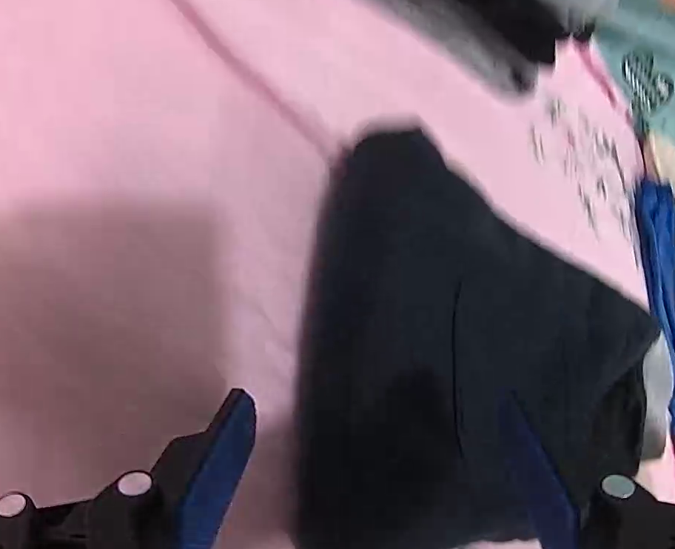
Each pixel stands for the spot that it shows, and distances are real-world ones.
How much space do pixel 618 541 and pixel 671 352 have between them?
2.129 feet

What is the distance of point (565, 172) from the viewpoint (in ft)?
1.384

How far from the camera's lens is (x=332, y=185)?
219mm

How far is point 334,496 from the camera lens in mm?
139

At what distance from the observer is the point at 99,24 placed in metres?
0.168

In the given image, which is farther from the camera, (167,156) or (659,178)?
(659,178)

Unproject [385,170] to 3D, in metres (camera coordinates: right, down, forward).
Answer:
(0.020, -0.044, 0.187)

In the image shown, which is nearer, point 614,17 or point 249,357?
point 249,357

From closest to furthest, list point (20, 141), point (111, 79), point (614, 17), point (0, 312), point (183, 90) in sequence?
point (0, 312) → point (20, 141) → point (111, 79) → point (183, 90) → point (614, 17)

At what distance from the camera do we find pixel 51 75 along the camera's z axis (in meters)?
0.148

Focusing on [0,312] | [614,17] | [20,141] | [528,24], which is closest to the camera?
[0,312]

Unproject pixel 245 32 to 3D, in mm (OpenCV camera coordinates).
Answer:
(-52, -130, 219)

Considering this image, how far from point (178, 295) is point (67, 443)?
64 millimetres

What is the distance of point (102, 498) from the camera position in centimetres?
6.9

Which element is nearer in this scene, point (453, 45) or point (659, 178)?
point (453, 45)

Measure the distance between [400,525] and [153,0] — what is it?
0.851 ft

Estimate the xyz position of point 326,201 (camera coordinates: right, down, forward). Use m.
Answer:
(-0.006, -0.034, 0.212)

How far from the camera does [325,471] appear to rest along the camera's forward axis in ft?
0.471

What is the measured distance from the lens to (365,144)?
0.658ft

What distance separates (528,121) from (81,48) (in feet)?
1.274

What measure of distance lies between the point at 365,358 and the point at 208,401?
0.056m

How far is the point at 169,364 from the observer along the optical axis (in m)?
0.143

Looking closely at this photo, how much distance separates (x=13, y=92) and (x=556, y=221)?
40.1 centimetres
